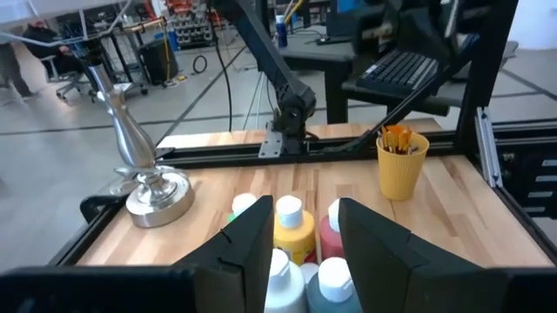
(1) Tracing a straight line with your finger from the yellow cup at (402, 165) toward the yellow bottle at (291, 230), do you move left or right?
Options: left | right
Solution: left
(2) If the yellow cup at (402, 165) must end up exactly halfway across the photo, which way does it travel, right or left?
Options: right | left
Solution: left
